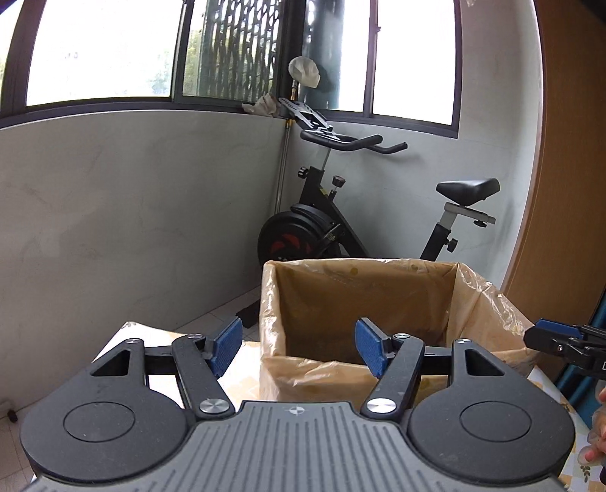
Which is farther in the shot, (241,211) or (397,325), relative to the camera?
(241,211)

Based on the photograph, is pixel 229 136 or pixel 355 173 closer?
pixel 229 136

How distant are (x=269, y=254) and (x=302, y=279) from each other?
1.065 meters

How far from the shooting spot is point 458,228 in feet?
3.624

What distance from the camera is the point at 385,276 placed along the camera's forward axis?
14.35 inches

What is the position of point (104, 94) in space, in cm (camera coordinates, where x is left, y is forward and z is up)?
(76.4, 78.0, 62.9)

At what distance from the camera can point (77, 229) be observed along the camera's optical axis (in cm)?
73.4

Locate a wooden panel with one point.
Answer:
[568, 189]

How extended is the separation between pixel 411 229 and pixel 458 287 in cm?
93.9

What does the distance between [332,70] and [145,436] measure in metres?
1.747

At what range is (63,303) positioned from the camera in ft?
2.404

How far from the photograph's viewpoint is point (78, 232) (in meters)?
0.742

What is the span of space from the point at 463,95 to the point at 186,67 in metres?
1.262

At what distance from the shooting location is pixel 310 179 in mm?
1182

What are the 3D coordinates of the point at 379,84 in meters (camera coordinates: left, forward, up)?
(-0.422, 1.265, 0.901)

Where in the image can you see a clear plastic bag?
(378, 287)

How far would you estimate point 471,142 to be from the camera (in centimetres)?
97.4

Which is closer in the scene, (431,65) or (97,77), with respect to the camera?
(97,77)

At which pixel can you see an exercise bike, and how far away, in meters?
(341, 226), 1.172 meters

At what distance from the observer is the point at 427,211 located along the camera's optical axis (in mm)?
1172
